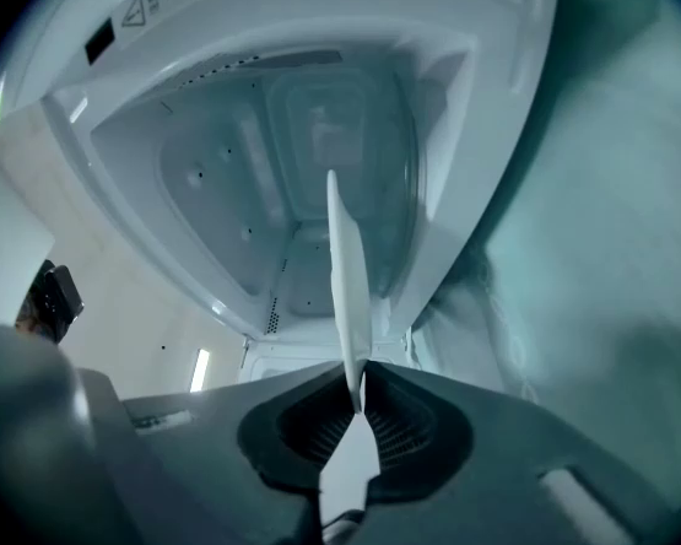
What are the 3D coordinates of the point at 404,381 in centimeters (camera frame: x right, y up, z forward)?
(2.8, -5.0, 7.4)

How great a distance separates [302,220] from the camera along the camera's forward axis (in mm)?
387

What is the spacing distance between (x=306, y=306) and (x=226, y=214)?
16.8 cm

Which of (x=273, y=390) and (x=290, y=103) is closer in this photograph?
(x=273, y=390)

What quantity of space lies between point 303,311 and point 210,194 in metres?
0.195

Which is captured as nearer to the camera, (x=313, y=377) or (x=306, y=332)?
(x=313, y=377)

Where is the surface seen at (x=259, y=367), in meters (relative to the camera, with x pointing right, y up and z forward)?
(-0.115, -0.132, 0.236)

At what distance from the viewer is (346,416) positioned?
9.2 cm

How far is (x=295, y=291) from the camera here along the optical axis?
29.6 cm

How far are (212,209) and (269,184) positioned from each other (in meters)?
0.139

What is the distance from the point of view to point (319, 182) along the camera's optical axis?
327mm

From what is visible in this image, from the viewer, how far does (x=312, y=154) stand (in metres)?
0.284

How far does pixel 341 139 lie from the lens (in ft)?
0.843

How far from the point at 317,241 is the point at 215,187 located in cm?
21.4

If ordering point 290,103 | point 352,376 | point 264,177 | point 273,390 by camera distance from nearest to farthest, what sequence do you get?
point 273,390
point 352,376
point 290,103
point 264,177

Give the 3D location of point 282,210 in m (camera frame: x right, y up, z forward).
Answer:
(-0.114, 0.121, 0.348)

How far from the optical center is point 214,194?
7.33 inches

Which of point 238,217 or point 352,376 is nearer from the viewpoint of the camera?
point 352,376

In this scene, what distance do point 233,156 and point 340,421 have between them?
0.305 meters

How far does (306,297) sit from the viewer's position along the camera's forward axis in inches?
11.37

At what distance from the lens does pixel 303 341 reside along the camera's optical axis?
24.2 centimetres

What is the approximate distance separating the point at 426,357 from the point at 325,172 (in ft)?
1.079

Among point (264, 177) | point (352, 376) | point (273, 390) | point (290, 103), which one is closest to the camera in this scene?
point (273, 390)
